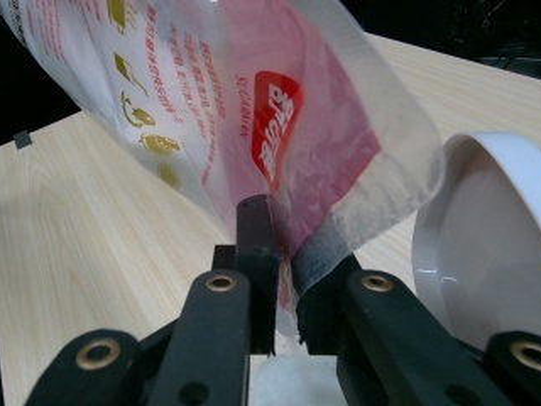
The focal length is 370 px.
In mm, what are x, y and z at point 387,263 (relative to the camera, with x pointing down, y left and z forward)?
(46, -89, 286)

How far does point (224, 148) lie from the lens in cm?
12.2

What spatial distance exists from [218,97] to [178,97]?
0.03 metres

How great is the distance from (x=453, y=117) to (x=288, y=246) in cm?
38.4

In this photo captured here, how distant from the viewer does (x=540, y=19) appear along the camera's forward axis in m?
1.58

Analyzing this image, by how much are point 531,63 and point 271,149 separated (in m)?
1.93

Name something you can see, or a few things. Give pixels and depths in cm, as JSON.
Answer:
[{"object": "lid", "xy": [513, 254], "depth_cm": 10.1}]

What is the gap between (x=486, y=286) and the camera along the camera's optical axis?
0.12 m

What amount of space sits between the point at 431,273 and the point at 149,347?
11.8 centimetres

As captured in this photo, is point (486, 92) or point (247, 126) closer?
point (247, 126)

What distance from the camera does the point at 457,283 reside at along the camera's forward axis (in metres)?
0.13

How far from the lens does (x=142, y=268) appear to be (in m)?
0.31

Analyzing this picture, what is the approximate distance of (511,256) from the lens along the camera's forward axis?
10.1 centimetres

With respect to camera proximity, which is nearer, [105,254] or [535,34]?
[105,254]

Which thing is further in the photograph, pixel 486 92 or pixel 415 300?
pixel 486 92

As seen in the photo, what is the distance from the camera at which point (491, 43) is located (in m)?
1.67

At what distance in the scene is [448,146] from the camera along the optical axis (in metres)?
0.12

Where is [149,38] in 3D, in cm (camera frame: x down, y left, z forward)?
(-5.1, 3.7, 11.0)
